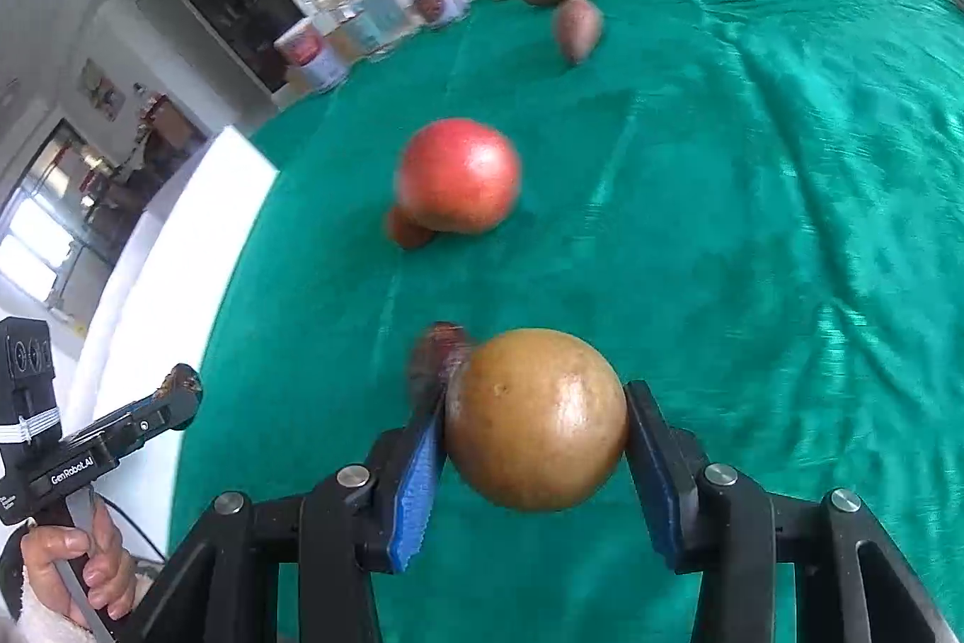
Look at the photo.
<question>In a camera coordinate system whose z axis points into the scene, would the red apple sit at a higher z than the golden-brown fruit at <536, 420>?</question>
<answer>yes</answer>
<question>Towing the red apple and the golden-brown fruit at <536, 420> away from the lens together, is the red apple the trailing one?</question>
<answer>no</answer>
